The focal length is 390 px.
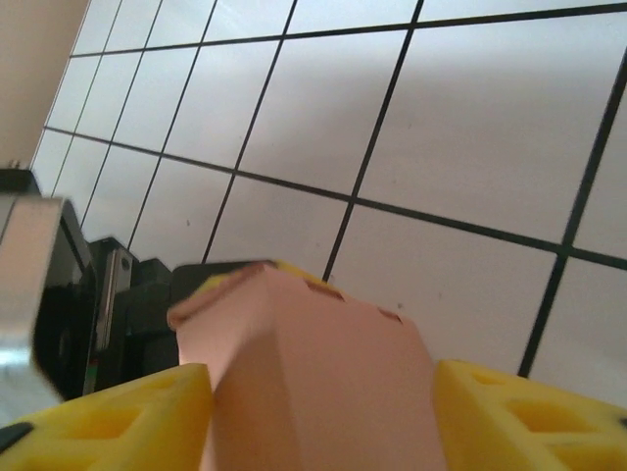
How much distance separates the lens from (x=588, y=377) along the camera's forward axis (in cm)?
13.5

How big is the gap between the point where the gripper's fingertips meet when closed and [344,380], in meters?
0.008

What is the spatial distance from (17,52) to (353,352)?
2.130 feet

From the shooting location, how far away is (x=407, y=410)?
4.43 inches

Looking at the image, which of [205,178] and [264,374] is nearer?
[264,374]

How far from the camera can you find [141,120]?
36.1cm

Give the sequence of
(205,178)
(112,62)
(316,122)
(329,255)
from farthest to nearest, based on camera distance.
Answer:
(112,62), (205,178), (316,122), (329,255)

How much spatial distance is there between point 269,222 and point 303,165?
0.132ft

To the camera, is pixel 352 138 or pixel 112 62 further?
pixel 112 62

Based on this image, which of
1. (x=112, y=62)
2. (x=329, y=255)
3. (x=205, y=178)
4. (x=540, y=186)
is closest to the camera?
(x=540, y=186)

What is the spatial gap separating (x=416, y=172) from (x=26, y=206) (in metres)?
0.157

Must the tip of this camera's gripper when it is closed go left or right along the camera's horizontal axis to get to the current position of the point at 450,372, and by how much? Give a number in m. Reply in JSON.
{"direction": "right", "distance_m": 0.028}

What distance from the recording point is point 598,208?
0.144m

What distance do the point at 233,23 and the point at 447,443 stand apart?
1.065 feet

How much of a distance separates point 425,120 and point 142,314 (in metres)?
0.155

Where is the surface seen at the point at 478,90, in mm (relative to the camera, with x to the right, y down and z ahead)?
(77, -70, 180)

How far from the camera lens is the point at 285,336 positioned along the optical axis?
0.091m

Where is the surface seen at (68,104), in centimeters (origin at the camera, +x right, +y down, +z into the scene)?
(-30.6, -16.8, 47.9)

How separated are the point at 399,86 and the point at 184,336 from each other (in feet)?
0.548

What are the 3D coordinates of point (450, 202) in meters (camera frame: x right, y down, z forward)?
(0.063, -0.017, 0.177)

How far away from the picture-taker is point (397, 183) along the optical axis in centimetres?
19.4

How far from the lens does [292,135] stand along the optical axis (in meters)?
0.244

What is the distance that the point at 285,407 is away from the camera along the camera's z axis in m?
0.080

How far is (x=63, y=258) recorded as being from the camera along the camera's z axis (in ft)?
0.287

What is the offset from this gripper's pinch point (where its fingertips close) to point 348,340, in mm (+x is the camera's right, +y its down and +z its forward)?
(8, -5, 19)

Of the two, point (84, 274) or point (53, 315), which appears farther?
point (84, 274)

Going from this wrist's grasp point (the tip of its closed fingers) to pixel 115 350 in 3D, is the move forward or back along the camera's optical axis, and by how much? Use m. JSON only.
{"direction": "forward", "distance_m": 0.033}
